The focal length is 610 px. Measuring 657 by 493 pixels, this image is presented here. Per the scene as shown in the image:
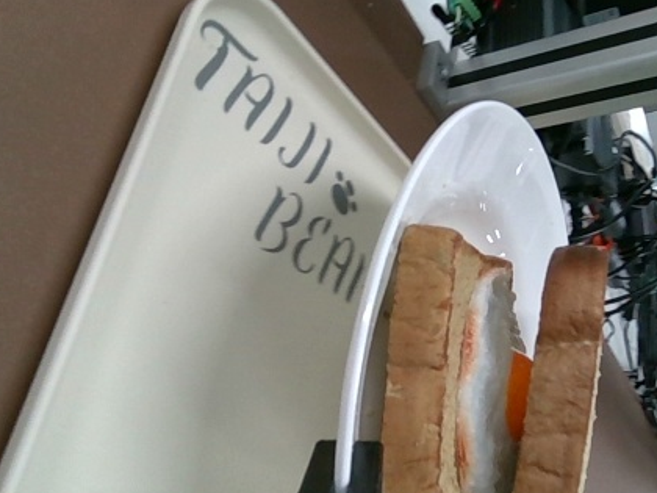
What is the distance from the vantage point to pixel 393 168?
310 millimetres

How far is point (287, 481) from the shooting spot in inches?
8.66

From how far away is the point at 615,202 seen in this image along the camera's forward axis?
27.88 inches

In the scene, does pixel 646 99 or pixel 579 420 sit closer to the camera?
pixel 579 420

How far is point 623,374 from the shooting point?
2.601 ft

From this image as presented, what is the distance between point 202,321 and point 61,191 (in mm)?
58

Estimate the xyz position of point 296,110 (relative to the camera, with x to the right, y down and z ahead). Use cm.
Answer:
(-1.3, -5.6, 25.1)

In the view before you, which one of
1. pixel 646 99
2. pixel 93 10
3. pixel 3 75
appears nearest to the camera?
pixel 3 75

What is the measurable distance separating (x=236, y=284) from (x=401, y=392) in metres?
0.076

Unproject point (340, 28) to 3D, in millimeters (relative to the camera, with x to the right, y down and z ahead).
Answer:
(6, -106, 296)

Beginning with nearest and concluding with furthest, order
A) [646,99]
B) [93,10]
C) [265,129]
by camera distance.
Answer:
1. [93,10]
2. [265,129]
3. [646,99]

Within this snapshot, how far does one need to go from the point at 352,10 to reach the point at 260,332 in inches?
7.07

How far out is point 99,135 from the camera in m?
0.180

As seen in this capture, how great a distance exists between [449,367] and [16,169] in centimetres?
12.3

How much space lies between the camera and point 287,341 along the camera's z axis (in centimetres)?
23.0

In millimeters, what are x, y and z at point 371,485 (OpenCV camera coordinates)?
(10, 54, 136)

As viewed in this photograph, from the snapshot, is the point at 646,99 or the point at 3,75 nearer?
the point at 3,75

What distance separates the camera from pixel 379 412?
0.544ft

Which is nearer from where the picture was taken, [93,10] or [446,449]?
[446,449]

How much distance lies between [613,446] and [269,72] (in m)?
0.654

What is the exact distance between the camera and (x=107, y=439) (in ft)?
0.547

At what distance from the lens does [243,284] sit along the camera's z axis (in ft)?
0.703

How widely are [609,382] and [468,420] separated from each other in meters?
0.622
